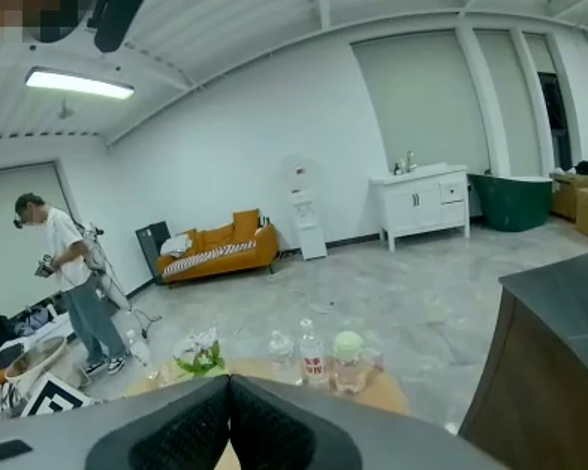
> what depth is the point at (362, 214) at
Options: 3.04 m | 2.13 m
3.04 m
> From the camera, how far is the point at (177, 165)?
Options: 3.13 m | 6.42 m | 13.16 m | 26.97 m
3.13 m
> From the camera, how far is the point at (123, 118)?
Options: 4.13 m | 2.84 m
2.84 m
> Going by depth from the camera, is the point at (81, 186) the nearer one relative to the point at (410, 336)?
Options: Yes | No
No
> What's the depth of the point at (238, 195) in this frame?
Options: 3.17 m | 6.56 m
3.17 m
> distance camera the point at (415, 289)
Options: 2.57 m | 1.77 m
1.77 m
